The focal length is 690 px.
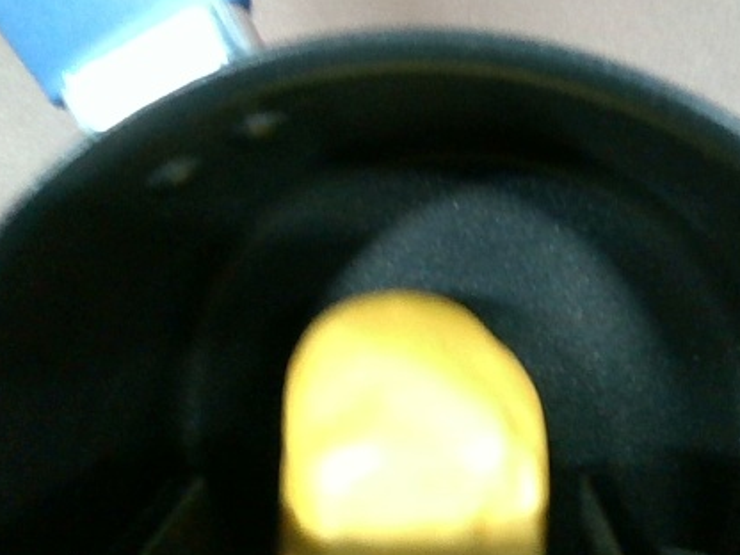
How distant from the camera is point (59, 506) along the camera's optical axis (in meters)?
0.142

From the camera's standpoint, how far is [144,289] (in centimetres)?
14.5

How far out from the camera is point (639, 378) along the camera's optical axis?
162 mm

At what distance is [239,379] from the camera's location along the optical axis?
17.5 centimetres

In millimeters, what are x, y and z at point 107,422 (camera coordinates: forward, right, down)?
(152, -55, 30)

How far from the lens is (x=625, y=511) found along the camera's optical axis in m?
0.132

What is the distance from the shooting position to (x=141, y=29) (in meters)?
0.113

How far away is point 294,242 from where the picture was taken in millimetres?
169

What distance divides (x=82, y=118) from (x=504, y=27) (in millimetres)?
105

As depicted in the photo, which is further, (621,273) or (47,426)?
(621,273)

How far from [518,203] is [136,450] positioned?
4.10 inches

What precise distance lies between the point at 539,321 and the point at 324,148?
0.223ft

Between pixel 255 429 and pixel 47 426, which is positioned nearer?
pixel 47 426

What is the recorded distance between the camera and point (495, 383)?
0.459 ft

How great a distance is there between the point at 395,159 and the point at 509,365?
5.3 cm

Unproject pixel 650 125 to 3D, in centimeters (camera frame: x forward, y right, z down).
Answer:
(9.6, 4.1, -2.2)

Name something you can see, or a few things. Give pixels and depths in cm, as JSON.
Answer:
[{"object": "lumpy yellow potato", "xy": [411, 468], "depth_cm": 13.5}]

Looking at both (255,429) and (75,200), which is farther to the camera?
(255,429)
